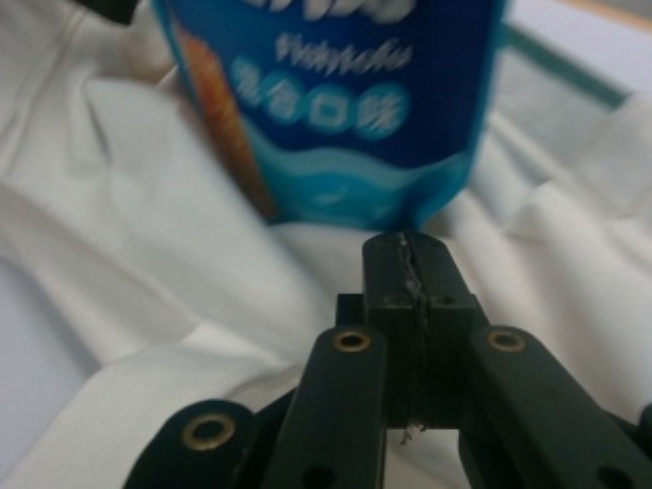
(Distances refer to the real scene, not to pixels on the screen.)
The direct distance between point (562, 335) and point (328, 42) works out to 5.8 in.
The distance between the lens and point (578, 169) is 9.5 in.
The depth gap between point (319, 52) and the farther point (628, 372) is 1.5 in.
